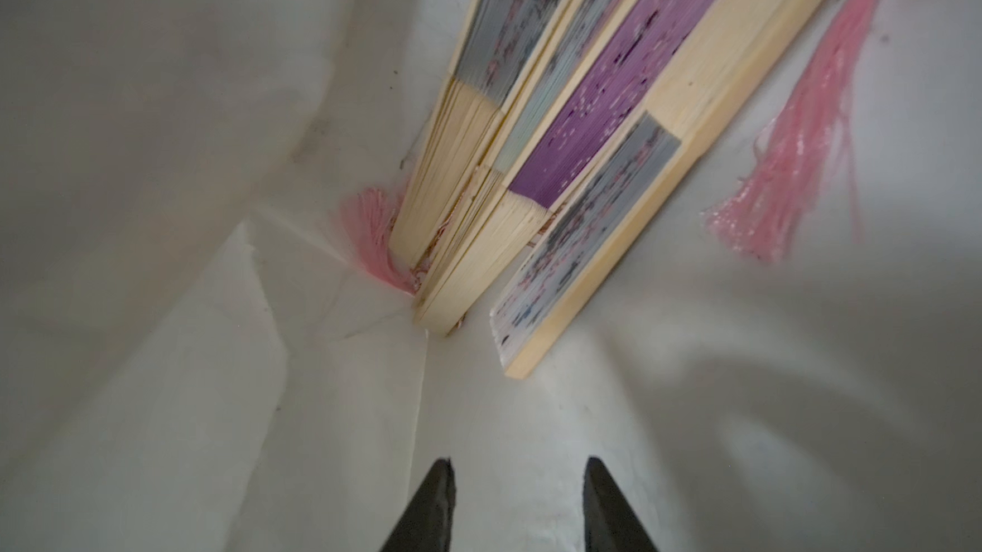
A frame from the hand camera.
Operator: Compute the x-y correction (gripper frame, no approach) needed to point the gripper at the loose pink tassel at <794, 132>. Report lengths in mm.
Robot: Right by 68 millimeters, up by 75 millimeters.
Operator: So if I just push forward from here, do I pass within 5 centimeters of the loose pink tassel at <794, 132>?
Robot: No.
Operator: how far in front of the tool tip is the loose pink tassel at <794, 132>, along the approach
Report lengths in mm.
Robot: 38 millimeters.
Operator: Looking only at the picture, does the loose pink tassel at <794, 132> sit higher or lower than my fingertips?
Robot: Higher.
